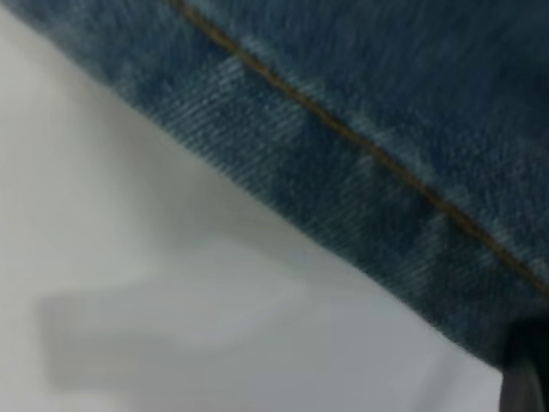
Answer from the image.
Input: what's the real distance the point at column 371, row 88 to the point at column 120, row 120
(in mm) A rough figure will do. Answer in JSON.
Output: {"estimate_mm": 41}
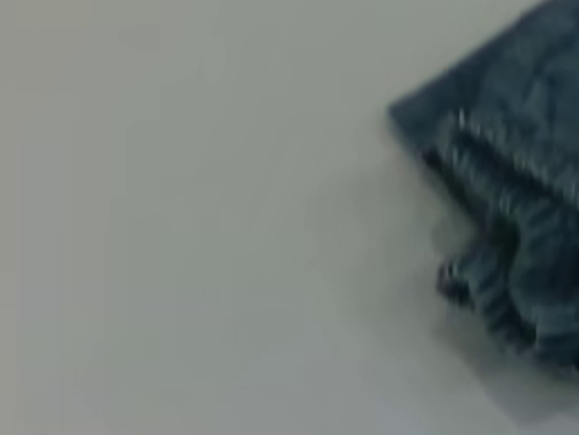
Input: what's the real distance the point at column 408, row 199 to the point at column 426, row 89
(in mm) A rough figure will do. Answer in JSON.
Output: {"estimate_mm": 62}
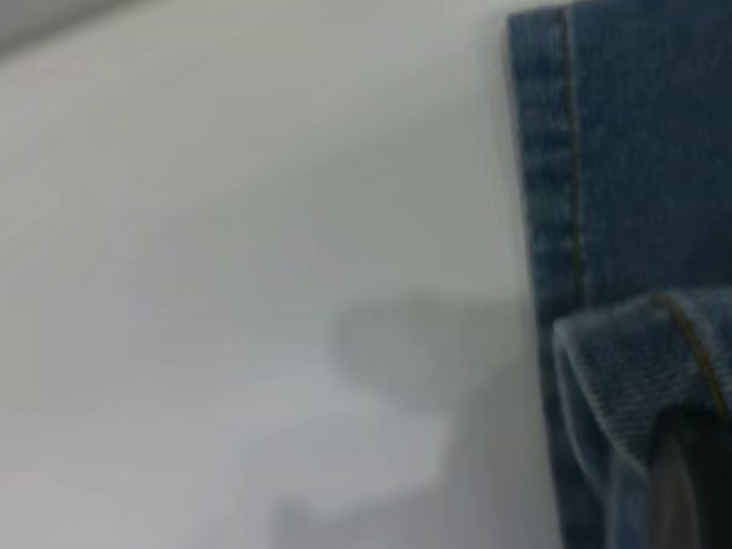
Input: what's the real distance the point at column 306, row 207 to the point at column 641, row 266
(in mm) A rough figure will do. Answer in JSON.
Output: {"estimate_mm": 99}
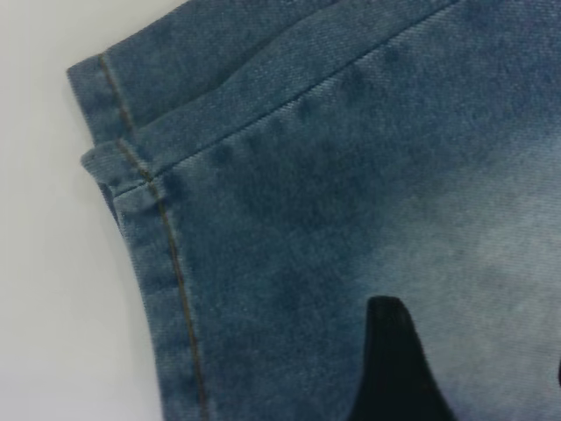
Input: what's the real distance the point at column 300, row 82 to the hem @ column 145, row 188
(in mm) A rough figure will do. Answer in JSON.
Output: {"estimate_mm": 70}
